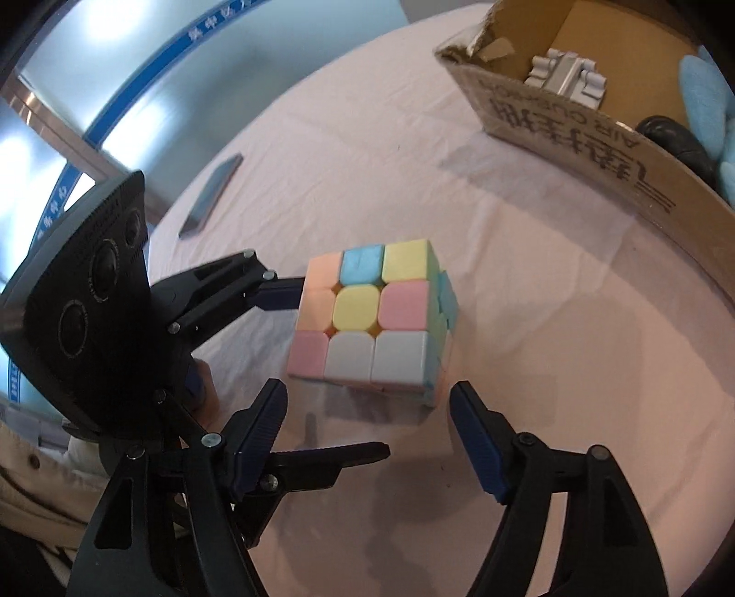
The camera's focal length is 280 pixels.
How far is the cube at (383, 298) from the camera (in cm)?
11.8
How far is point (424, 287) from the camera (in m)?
0.11
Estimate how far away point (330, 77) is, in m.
0.41
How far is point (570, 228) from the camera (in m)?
0.14
